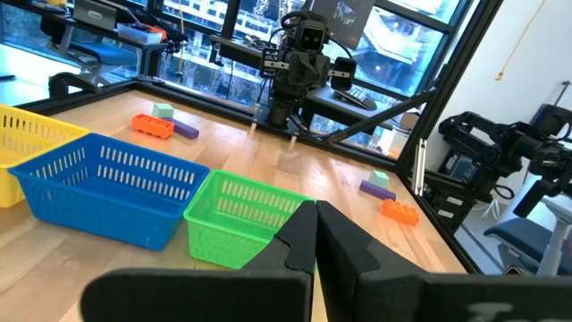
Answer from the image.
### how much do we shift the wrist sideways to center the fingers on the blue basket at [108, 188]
Left: 23.8 centimeters.

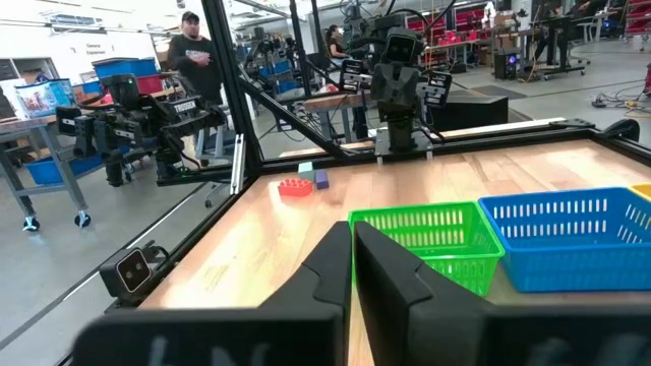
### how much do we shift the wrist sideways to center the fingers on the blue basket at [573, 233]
Right: 27.6 centimeters.

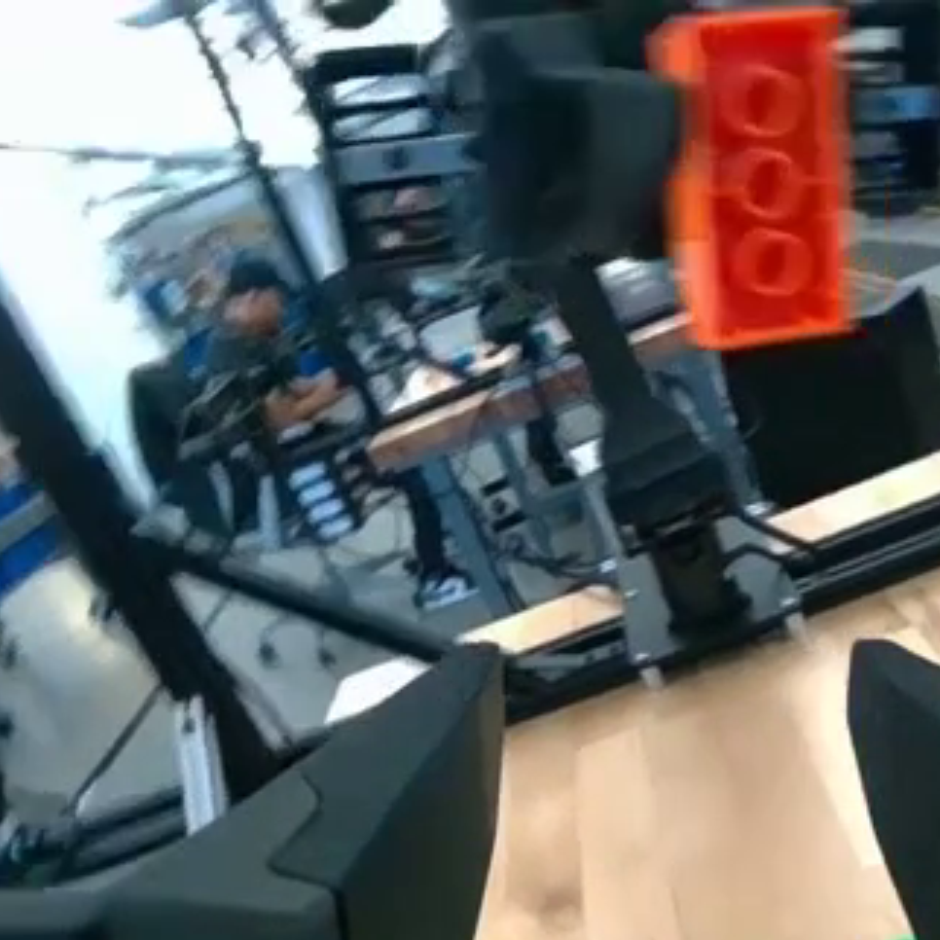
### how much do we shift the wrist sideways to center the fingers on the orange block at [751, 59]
Right: 2.0 centimeters.

